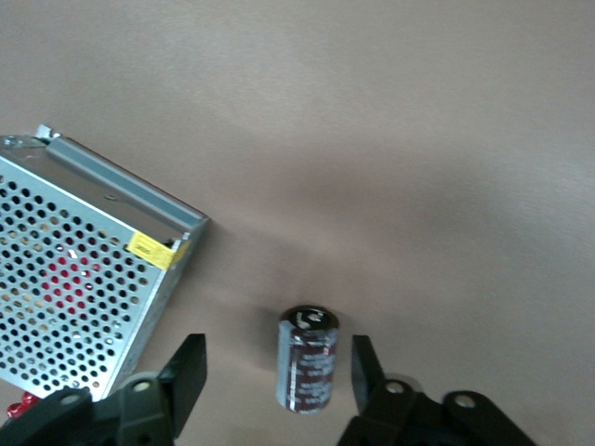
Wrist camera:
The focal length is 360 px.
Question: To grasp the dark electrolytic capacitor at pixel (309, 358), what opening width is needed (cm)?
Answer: Best guess: 2.9cm.

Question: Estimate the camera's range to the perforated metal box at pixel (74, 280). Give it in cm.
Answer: I'd say 16.1cm.

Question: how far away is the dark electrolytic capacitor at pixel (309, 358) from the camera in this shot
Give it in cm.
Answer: Estimated at 17.2cm.

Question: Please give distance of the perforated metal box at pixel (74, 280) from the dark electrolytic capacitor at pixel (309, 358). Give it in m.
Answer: Just about 0.113m.

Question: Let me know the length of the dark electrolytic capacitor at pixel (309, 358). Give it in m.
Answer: close to 0.053m

